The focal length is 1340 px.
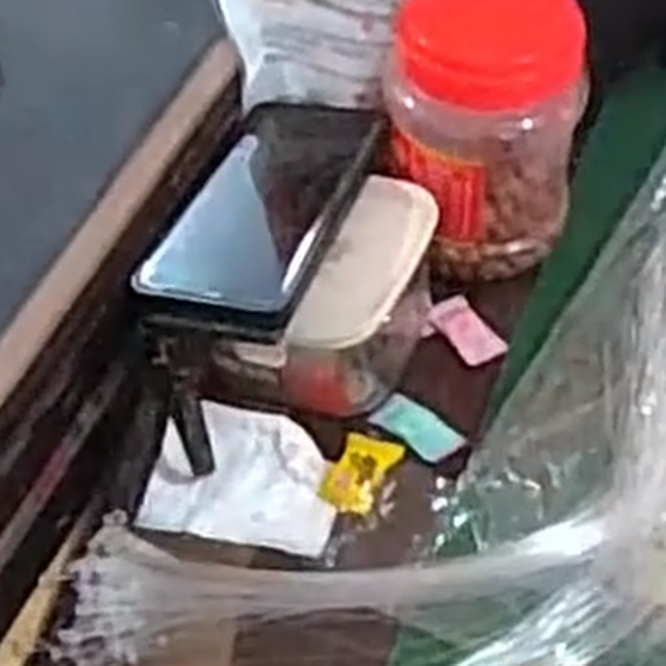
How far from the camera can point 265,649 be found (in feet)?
1.82

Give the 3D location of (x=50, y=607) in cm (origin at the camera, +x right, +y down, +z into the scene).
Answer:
(-12.2, 11.8, 57.0)

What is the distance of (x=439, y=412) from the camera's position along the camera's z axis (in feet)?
2.10

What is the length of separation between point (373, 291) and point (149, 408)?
117 millimetres

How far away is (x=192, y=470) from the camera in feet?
2.03

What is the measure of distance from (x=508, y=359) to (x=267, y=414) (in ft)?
0.40

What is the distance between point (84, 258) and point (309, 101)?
18.0cm

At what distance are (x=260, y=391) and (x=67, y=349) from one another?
3.98 inches

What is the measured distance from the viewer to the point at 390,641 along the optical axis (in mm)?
551

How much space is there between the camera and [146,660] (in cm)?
55.5

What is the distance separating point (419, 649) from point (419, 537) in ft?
0.17

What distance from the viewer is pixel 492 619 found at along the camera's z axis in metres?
0.55

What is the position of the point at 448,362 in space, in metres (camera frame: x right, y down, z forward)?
(0.056, 0.015, 0.658)

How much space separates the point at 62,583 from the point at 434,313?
0.753 feet

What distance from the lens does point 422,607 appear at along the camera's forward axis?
556 mm

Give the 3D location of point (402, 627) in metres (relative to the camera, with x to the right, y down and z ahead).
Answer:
(0.028, 0.122, 0.553)

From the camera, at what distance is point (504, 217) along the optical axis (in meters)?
0.67

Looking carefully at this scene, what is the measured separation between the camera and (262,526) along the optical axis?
0.59 metres
